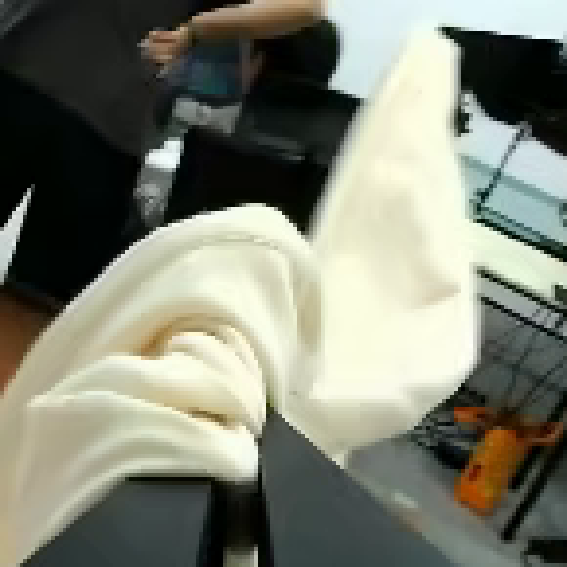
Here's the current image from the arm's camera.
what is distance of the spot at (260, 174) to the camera It's 1.85 m away.
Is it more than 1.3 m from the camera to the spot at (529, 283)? Yes.
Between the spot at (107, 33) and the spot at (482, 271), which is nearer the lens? The spot at (107, 33) is in front.
